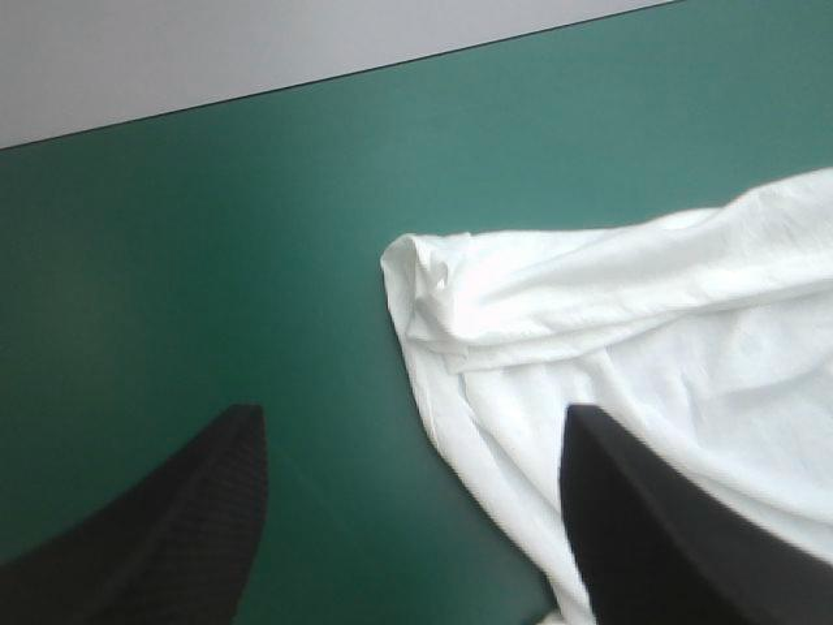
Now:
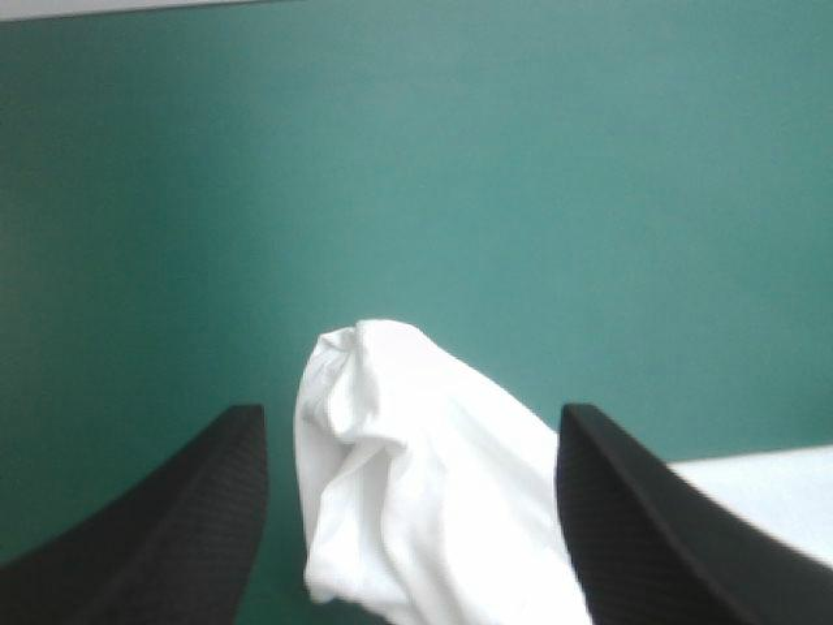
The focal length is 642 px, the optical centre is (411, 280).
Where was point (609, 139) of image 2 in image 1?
[547, 162]
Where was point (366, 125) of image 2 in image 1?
[365, 171]
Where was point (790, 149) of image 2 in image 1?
[689, 154]
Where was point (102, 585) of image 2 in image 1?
on the gripper
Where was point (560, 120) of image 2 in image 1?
[508, 152]
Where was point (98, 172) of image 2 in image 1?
[183, 224]
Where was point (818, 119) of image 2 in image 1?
[712, 129]
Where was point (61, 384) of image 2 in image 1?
[172, 369]
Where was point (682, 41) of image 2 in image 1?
[601, 81]
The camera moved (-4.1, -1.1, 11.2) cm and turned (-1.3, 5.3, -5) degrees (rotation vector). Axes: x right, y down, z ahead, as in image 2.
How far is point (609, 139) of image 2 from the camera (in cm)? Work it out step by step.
In image 1: (547, 162)
Lens distortion: small
Corrected for the turn = (547, 162) rotated by (1.3, -5.3, 5) degrees = (497, 158)
Parallax in x = 497 − 609 = -112 px
Pixels from centre = 497 − 411 = 86 px
Depth = (focal length × move right − pixels from centre × move ahead) / parallax = (642 × (-4.1) − 86 × 11.2) / (-112) = (-2632.2 − 963.2) / (-112) = -3595.4 / (-112) = 32.1 cm
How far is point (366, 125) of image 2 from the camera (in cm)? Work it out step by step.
In image 1: (365, 171)
Lens distortion: small
Corrected for the turn = (365, 171) rotated by (1.3, -5.3, 5) degrees = (315, 148)
Parallax in x = 315 − 366 = -51 px
Pixels from centre = 315 − 411 = -96 px
Depth = (focal length × move right − pixels from centre × move ahead) / parallax = (642 × (-4.1) − (-96) × 11.2) / (-51) = (-2632.2 − (-1075.2)) / (-51) = -1557 / (-51) = 30.5 cm
